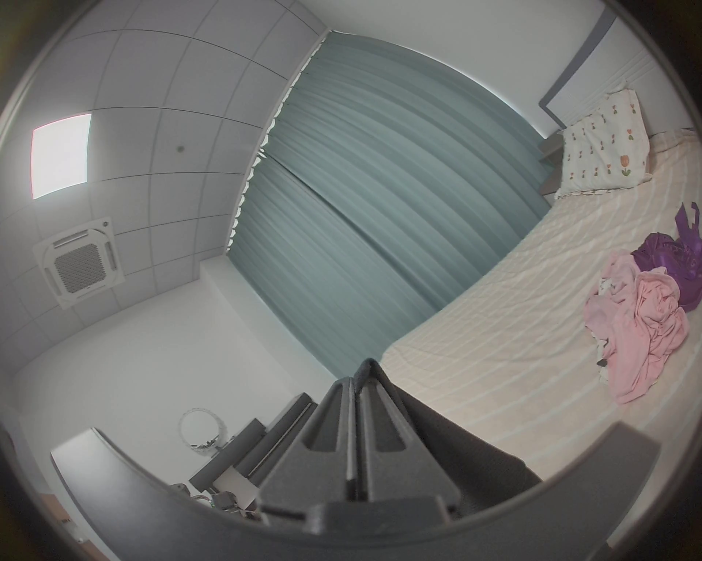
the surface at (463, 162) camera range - 111.3 centimeters
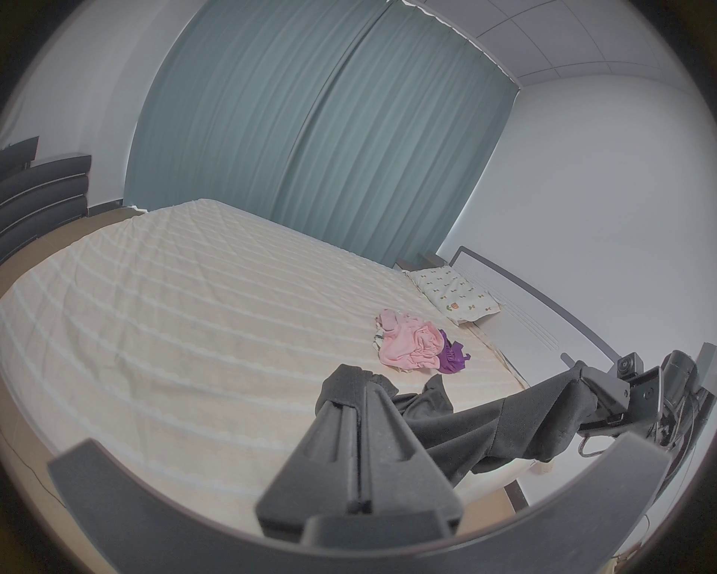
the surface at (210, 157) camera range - 118.9 centimeters
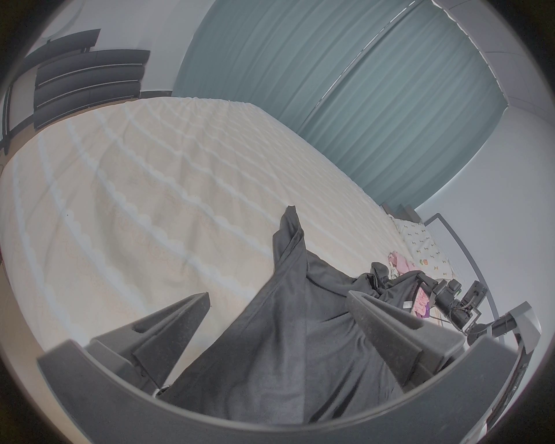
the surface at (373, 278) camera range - 36.2 centimeters
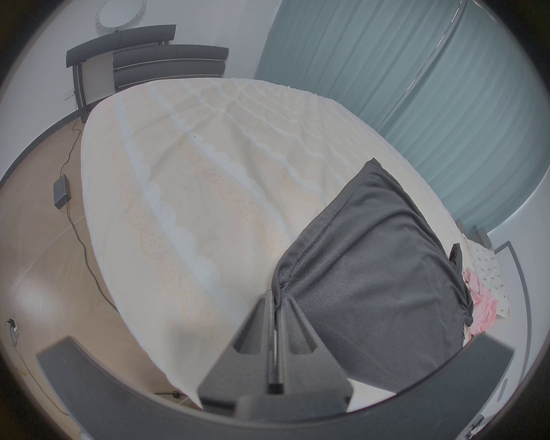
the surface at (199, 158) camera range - 14.3 centimeters
